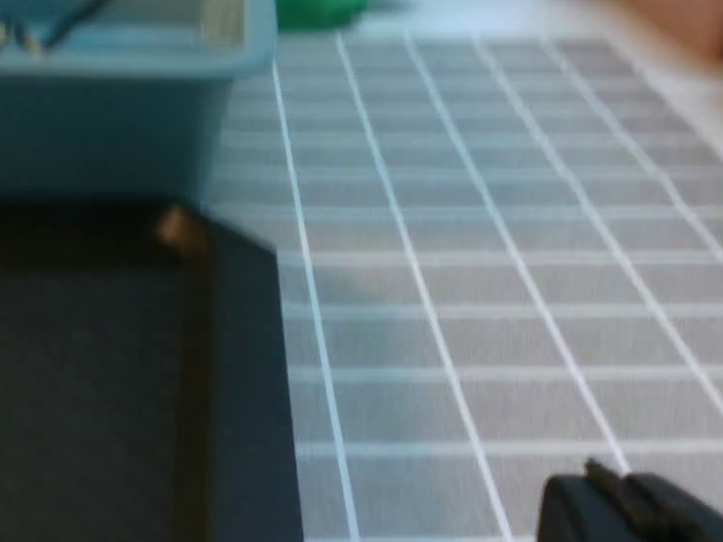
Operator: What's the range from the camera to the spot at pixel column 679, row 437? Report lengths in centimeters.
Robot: Somewhere near 32.5 cm.
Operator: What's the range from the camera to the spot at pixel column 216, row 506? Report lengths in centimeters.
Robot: Somewhere near 24.0 cm.
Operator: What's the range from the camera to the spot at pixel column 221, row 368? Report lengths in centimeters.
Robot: Somewhere near 28.6 cm.
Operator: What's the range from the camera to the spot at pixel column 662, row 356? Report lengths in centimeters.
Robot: Somewhere near 36.1 cm.
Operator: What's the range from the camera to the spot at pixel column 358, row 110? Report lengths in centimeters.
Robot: Somewhere near 52.5 cm.
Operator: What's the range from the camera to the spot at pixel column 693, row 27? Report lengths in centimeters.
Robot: Somewhere near 62.8 cm.
